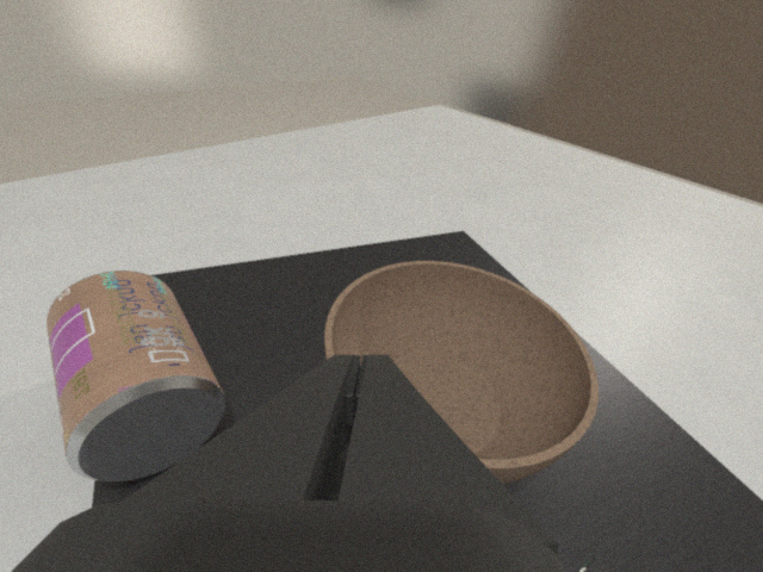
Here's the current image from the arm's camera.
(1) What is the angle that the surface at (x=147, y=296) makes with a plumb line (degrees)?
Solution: 58
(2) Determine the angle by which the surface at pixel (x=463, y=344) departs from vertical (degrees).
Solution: 48
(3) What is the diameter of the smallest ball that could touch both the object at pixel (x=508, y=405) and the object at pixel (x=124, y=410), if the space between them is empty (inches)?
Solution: 2.4
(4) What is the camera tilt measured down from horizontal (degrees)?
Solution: 38
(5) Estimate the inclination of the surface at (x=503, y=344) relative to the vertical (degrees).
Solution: 37
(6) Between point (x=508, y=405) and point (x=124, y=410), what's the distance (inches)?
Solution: 9.2
